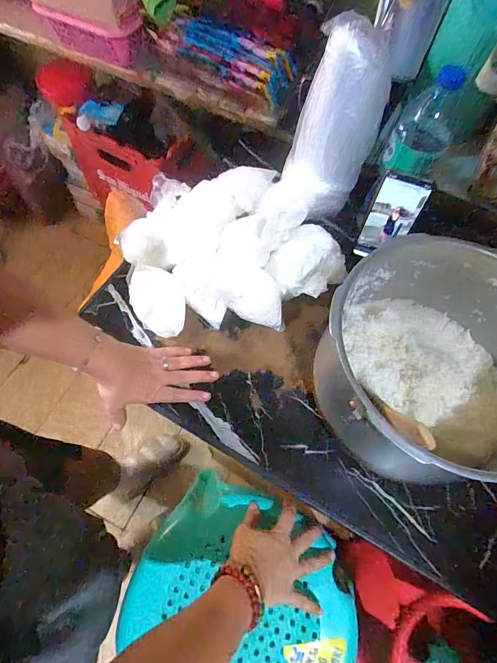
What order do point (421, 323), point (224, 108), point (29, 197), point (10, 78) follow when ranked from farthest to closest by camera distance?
1. point (29, 197)
2. point (10, 78)
3. point (224, 108)
4. point (421, 323)

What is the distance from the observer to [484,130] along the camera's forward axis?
0.559 meters

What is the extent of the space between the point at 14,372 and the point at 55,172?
655 millimetres

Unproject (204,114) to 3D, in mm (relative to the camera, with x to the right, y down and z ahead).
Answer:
(-89, -442, 739)

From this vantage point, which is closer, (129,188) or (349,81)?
(349,81)

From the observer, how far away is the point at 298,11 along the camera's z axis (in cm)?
58.9

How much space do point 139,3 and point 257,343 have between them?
1.986 ft

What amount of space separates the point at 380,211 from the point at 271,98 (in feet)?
0.945

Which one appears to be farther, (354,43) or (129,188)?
(129,188)

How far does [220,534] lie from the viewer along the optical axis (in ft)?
1.704

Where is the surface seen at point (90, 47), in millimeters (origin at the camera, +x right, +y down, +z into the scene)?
(-302, -543, 696)

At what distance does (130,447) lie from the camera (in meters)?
1.037

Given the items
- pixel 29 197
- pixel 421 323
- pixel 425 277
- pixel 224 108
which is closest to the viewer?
pixel 425 277

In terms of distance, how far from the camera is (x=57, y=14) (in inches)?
25.86

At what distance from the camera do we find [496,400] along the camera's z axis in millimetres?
470

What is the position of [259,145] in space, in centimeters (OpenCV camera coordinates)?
(2.2, -37.4, 73.3)

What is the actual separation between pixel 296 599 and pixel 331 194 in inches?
22.30

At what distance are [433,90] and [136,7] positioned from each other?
516 mm

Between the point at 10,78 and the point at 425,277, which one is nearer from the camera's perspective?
the point at 425,277

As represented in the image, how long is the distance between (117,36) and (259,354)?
2.088 ft

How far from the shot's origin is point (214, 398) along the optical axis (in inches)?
20.10

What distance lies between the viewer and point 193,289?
539 mm

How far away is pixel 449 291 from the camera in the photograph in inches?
19.88
